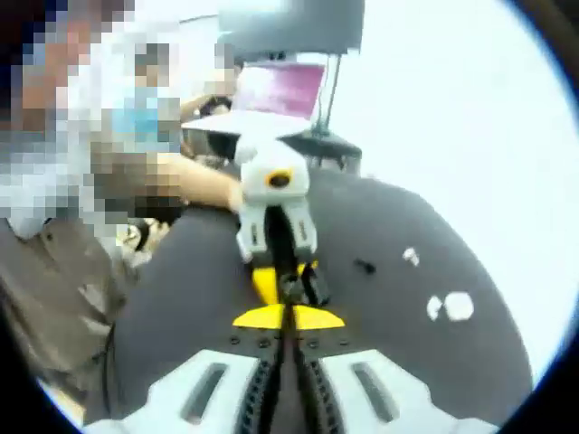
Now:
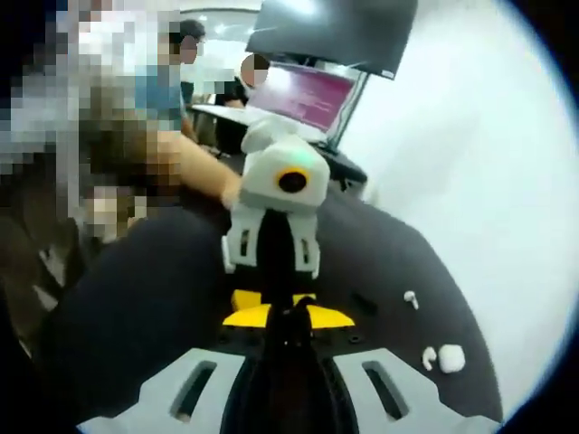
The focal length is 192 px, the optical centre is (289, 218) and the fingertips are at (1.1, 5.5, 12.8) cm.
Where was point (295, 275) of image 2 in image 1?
[297, 251]
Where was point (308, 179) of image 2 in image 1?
[290, 176]
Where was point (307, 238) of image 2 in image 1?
[303, 220]
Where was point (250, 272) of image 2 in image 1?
[262, 257]
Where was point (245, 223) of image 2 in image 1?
[252, 220]
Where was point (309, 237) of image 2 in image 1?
[304, 219]
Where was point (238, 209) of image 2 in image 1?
[244, 210]
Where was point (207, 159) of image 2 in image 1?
[206, 174]
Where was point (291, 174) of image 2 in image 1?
[277, 175]
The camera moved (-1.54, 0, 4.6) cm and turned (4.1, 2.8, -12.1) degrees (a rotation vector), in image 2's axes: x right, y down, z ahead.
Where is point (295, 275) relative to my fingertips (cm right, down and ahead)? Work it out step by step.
Same point in image 1: (297, 251)
Lens distortion: small
Without the rotation = (297, 251) rotated by (-4.1, -2.8, 12.1) degrees = (279, 265)
Parallax in x = 279 - 295 = -16 px
Pixels from centre = 279 - 289 = -10 px
Depth = (focal length * move right - pixels from centre * move ahead) / parallax = (192 * (-1.54) - (-10) * 4.6) / (-16) = (-295.68 - (-46)) / (-16) = -249.68 / (-16) = 15.6 cm
Right of the camera: about 0.5 cm
Down from the camera: about 4.8 cm
Offset = (right, down, depth) - fingertips = (0.5, 4.8, 15.6) - (1.1, 5.5, 12.8) = (-0.6, -0.7, 2.8) cm
Is that point where the fingertips would close? no
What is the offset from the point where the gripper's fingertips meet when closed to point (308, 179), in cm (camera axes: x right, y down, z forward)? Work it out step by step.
Same point in image 1: (290, 176)
Lens distortion: small
Without the rotation = (290, 176) rotated by (-4.1, -2.8, 12.1) degrees = (288, 190)
Parallax in x = 288 - 308 = -20 px
Pixels from centre = 288 - 289 = -1 px
Depth = (focal length * move right - pixels from centre * move ahead) / parallax = (192 * (-1.54) - (-1) * 4.6) / (-20) = (-295.68 - (-4.6)) / (-20) = -291.08 / (-20) = 14.6 cm
Right of the camera = (x - centre x) * depth / focal length = (308 - 289) * 14.6 / 192 = 1.4 cm
Down from the camera = (y - centre y) * depth / focal length = (179 - 218) * 14.6 / 192 = -3.0 cm
Offset = (right, down, depth) - fingertips = (1.4, -3.0, 14.6) - (1.1, 5.5, 12.8) = (0.3, -8.5, 1.8) cm
Is that point where the fingertips would close? no
